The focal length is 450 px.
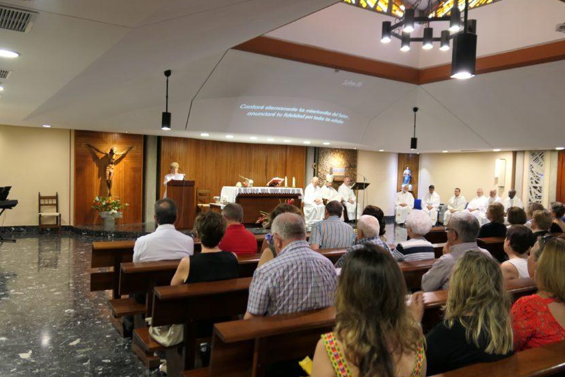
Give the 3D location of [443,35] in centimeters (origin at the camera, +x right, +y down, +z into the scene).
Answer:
(249, -235, 685)

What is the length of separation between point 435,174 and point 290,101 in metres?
7.26

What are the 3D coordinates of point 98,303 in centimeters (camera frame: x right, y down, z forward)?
(-188, 117, 458)

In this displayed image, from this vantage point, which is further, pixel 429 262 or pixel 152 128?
pixel 152 128

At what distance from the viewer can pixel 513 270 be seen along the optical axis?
3.07m

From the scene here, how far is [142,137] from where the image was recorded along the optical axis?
1068cm

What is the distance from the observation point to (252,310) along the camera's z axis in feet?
7.03

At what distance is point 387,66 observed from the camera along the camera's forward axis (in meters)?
8.95

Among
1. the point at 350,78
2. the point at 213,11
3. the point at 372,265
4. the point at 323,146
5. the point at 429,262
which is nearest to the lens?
the point at 372,265

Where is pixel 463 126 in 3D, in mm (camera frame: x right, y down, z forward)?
(4101, -1393, 10021)

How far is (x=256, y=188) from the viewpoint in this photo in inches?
399

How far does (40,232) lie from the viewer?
9.38 metres

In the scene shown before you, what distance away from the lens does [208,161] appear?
11733 millimetres

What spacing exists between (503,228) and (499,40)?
14.1 feet

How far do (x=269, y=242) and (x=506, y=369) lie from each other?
1968mm

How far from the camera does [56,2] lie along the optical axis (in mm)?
2331

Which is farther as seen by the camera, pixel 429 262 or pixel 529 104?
pixel 529 104

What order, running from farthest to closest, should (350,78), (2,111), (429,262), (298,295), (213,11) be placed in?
(350,78) → (2,111) → (429,262) → (213,11) → (298,295)

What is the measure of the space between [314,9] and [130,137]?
7807 millimetres

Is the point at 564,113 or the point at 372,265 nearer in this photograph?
the point at 372,265

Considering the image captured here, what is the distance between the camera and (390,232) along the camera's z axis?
11.4m

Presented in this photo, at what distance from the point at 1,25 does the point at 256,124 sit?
22.2 feet

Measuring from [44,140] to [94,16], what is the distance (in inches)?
332
